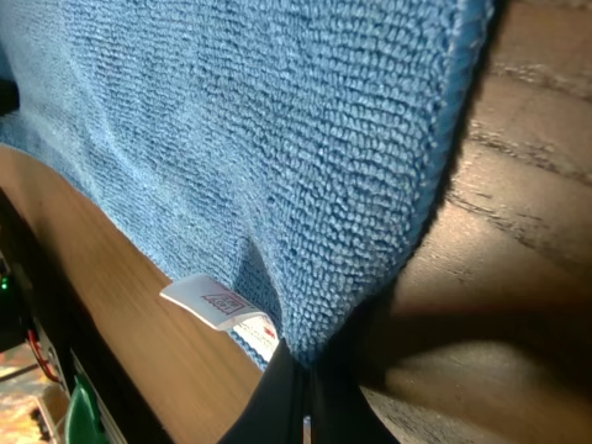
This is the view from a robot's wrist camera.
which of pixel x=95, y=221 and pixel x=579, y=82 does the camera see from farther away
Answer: pixel x=95, y=221
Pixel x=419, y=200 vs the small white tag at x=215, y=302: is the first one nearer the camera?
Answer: Yes
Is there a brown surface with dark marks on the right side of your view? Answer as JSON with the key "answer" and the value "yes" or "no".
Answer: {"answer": "yes"}
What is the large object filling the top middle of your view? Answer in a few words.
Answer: A blue cloth
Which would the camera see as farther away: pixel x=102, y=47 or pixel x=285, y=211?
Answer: Pixel x=102, y=47.
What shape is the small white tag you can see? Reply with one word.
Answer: Rectangular
